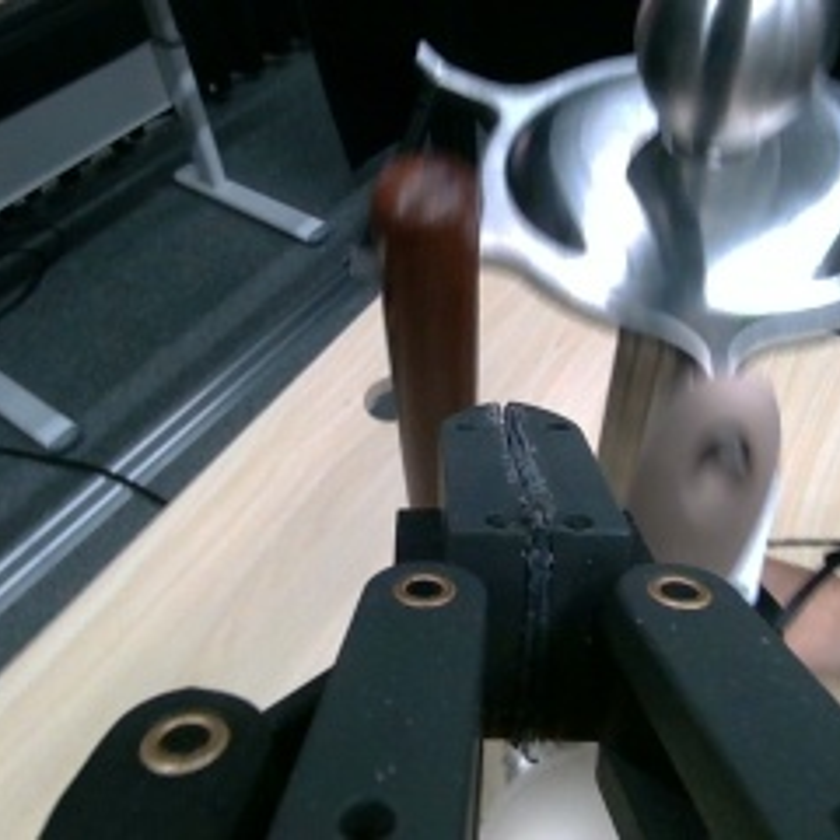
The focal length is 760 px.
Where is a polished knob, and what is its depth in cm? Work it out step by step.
Position in the image: (733, 54)
Edge pixels: (642, 77), (817, 77)
Apparent size = 817 − 642 = 175 px
Actual size ≈ 2.7 cm
Distance = focal length × actual size ÷ apparent size = 760 × 2.7 ÷ 175 = 11.7 cm
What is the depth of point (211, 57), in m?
2.301
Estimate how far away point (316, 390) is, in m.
0.643
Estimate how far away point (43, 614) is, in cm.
128.8
